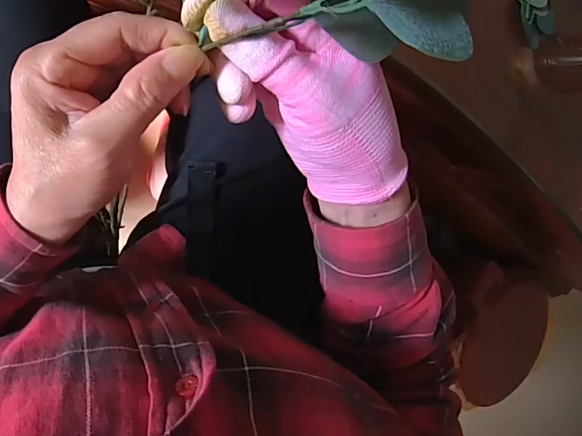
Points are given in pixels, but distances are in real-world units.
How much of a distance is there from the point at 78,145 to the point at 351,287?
18.6 cm

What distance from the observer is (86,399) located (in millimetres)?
163

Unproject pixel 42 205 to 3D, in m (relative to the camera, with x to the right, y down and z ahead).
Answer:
(-0.108, -0.008, 0.187)

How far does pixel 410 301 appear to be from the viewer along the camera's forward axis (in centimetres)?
29.7

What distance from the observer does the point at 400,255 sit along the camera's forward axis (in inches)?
10.66

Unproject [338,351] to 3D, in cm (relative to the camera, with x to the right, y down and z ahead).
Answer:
(3.7, 9.4, 33.4)

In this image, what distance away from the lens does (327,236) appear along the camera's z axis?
279 millimetres

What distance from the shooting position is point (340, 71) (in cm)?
20.3

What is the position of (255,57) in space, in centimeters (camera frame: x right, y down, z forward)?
(-1.1, -6.9, 19.7)

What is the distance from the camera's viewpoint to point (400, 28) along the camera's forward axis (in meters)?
0.145

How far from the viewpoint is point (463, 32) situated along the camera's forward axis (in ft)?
0.498

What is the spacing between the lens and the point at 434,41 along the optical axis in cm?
14.4

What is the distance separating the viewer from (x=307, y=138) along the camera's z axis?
21.4 cm
